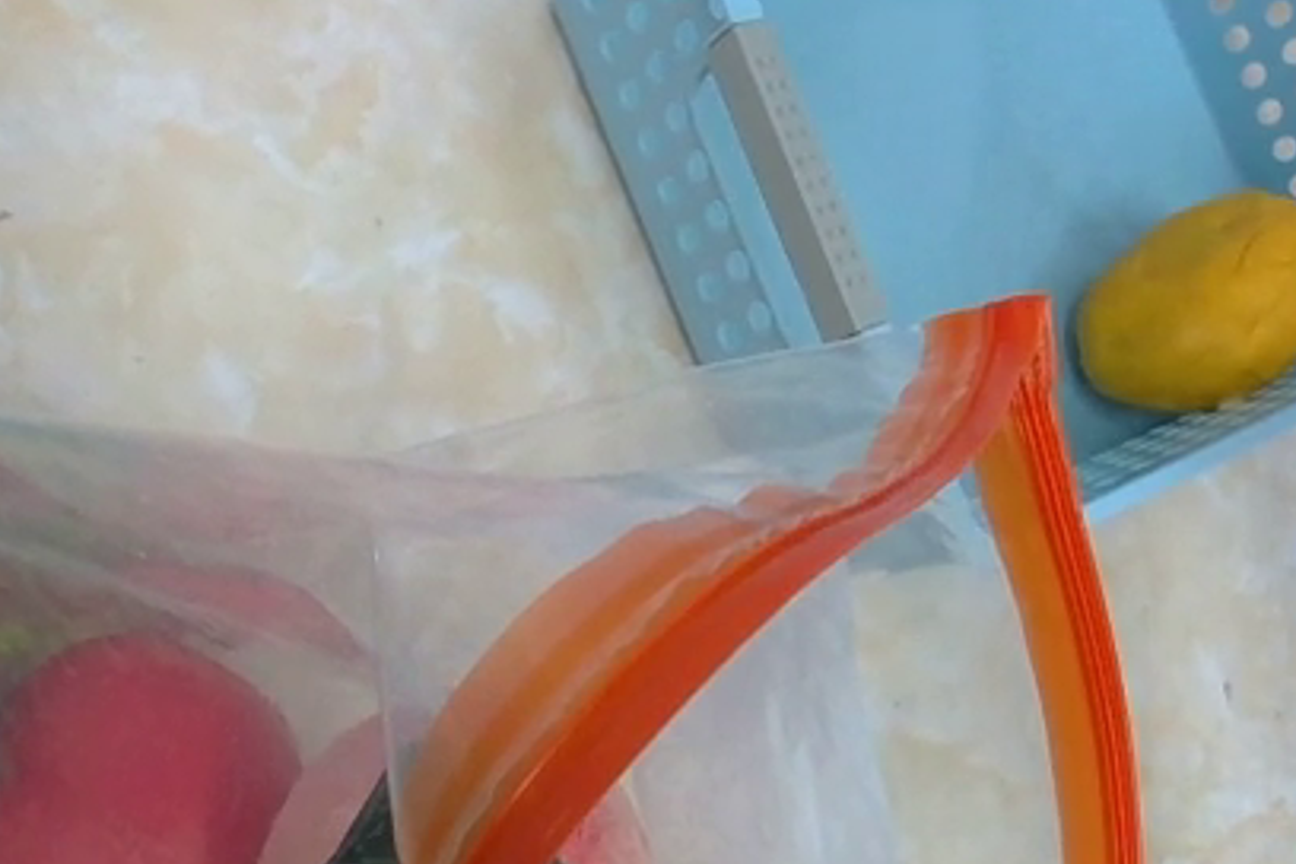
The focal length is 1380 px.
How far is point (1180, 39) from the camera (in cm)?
51.5
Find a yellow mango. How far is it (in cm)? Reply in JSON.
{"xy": [1208, 309], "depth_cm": 42.2}
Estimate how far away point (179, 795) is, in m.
0.253
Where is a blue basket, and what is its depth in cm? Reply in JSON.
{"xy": [938, 55], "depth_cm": 46.5}
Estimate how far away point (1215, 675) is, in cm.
47.3
